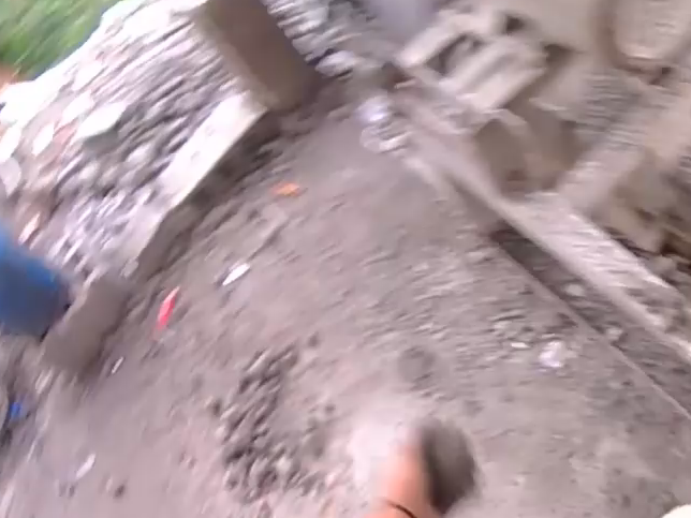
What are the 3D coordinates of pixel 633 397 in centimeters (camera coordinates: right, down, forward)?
(63.8, 30.1, 135.8)

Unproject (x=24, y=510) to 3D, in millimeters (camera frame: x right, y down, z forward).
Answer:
(-1359, 882, 2335)

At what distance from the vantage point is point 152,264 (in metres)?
2.237

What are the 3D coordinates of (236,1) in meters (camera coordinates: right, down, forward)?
(-0.355, -0.763, 1.846)

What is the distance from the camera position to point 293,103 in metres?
2.224

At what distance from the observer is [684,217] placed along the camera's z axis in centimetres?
112.6

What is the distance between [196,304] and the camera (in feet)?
7.230

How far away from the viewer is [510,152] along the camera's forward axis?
998 millimetres

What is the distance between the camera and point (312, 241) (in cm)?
203.7

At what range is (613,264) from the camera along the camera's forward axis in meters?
0.957

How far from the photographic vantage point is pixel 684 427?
1.274 metres

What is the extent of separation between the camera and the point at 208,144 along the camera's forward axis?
2.311 meters

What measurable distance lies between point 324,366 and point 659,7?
1311 millimetres
